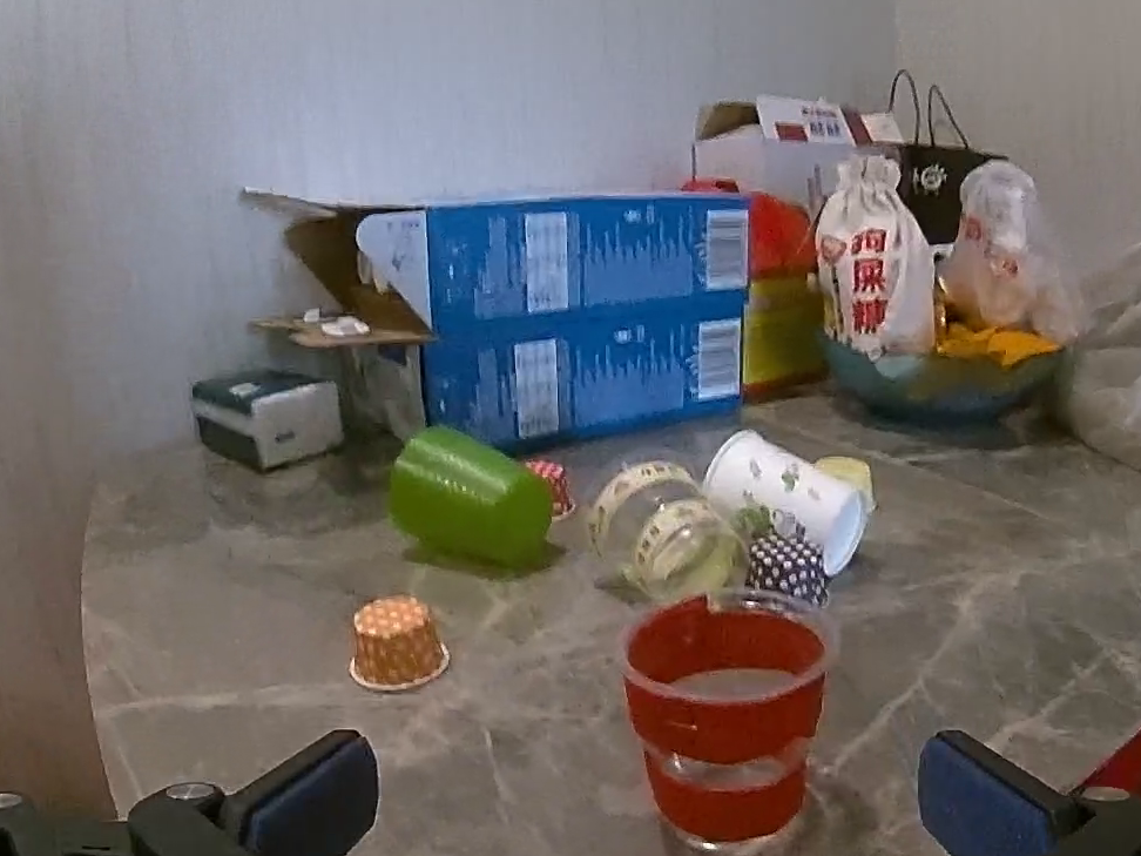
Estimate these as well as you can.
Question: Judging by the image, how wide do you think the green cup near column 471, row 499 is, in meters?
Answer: It measures about 0.071 m.

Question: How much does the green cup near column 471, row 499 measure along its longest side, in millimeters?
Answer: My estimate is 101 mm.

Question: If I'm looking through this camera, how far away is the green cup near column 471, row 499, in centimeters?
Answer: The green cup near column 471, row 499 sits about 48.2 cm away.

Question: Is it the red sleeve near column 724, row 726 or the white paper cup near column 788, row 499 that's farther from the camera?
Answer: That would be the white paper cup.

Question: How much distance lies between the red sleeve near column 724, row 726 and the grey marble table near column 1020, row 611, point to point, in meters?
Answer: My estimate is 0.252 m.

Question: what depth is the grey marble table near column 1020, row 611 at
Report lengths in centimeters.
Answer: 43.8 cm from the camera.

